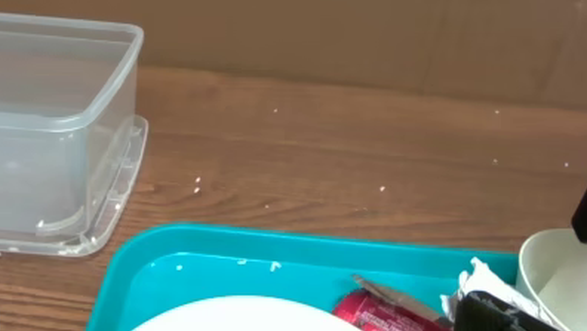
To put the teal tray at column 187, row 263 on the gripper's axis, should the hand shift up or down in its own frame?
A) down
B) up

A

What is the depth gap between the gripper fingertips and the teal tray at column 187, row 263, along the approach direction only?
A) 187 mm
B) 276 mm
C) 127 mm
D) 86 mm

A

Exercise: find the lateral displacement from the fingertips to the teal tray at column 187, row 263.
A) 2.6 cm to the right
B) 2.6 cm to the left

B

